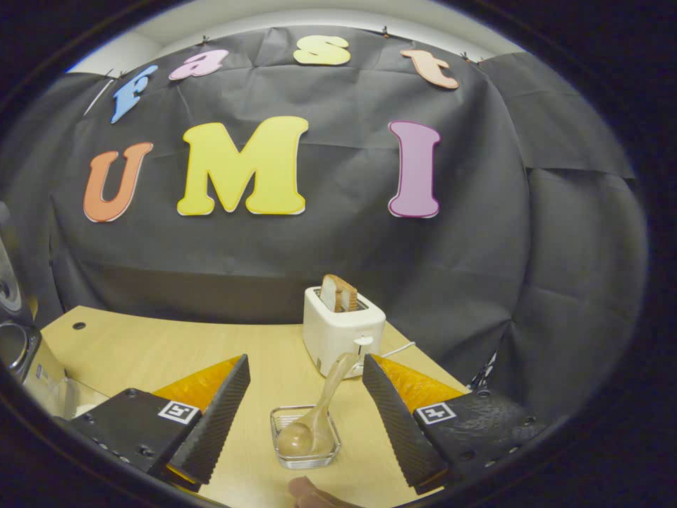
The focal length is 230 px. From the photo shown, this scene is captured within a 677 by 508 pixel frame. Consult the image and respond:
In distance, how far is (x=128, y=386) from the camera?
0.741 ft

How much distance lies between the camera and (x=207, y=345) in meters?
0.464

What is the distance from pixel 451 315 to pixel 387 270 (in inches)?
10.87

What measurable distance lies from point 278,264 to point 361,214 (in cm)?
25.1

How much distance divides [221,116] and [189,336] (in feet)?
2.332

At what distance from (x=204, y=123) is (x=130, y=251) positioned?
485 mm

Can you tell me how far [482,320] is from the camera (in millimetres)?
617

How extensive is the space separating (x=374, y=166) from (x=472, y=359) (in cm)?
76.3

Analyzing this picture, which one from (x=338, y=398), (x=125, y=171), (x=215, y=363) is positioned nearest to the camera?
(x=338, y=398)

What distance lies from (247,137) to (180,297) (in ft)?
1.766

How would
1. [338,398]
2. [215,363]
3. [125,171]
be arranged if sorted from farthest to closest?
1. [125,171]
2. [215,363]
3. [338,398]

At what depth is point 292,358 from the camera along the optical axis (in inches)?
18.53

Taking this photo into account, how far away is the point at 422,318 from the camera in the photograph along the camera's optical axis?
2.184 feet

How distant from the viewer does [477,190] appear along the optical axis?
0.595 metres

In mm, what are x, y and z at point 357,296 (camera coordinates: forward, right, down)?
(497, 44, 103)

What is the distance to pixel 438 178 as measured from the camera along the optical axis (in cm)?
56.9

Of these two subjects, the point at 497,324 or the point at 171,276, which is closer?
the point at 171,276

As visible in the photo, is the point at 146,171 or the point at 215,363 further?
the point at 146,171

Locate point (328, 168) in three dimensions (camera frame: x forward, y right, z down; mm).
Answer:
(542, -18, -239)

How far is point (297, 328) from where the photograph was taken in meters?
0.622

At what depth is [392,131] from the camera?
534mm

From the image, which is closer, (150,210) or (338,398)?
(338,398)

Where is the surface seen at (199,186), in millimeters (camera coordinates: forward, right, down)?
(514, -357, -215)
